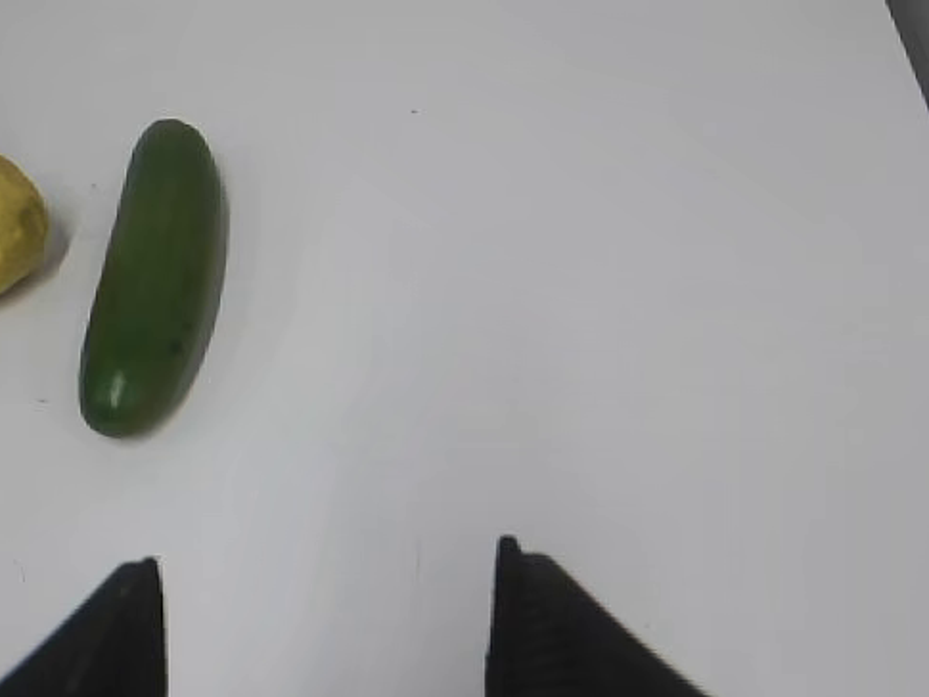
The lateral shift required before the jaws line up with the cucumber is 70 mm to the left.
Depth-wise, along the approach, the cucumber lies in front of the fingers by 295 mm.
